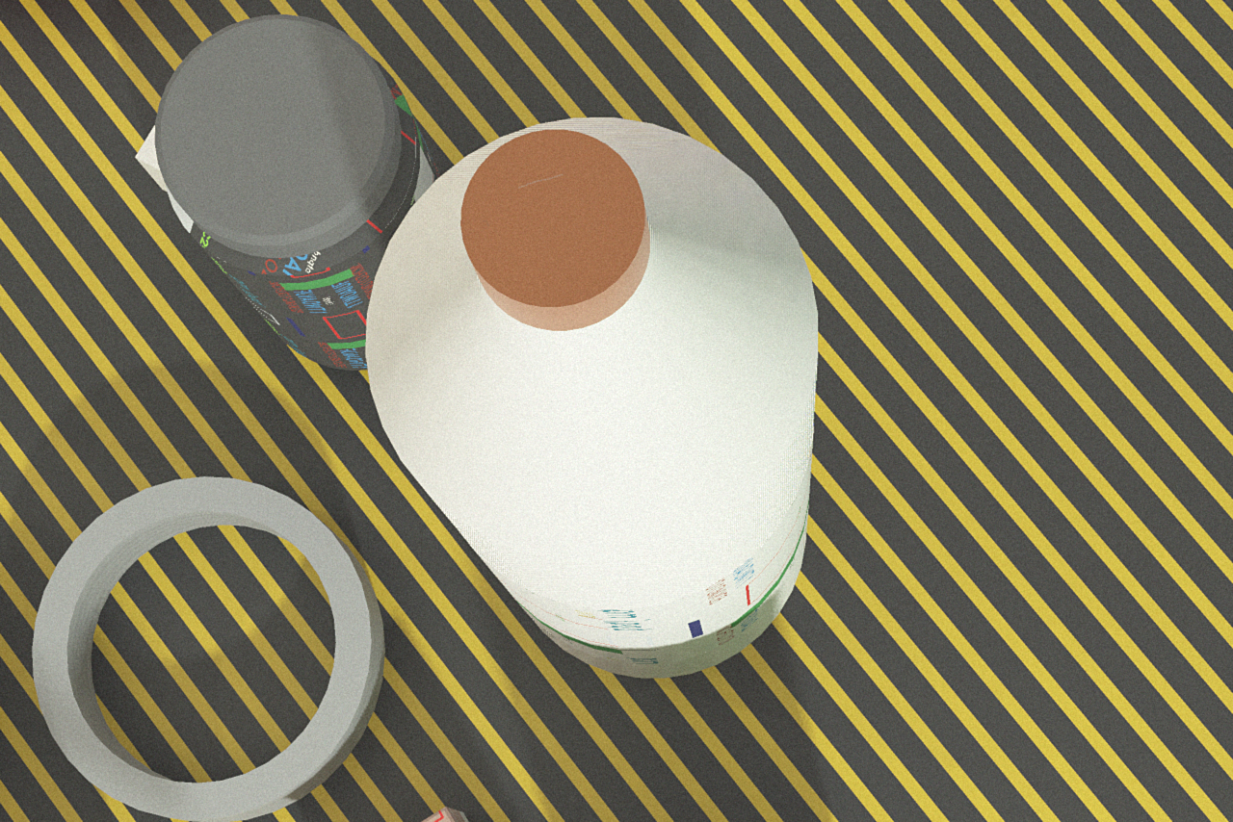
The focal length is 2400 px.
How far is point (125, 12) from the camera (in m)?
0.735
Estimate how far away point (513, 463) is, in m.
0.437
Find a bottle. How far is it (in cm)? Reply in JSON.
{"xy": [607, 385], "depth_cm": 41.7}
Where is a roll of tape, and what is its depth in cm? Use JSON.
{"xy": [89, 594], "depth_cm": 68.0}
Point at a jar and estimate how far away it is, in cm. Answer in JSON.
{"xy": [293, 173], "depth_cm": 58.1}
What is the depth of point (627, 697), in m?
0.681
